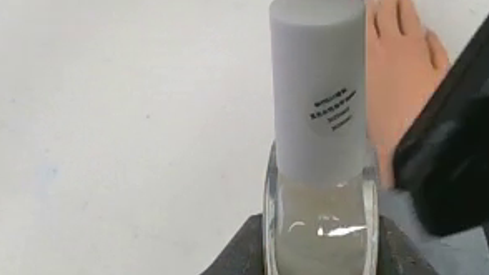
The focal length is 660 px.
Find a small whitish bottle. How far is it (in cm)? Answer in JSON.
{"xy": [321, 210], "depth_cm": 11.4}
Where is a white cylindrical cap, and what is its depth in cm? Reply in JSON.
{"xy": [318, 24], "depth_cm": 9.6}
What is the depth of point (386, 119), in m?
0.476
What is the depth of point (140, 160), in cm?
47.2
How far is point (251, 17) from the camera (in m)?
0.556
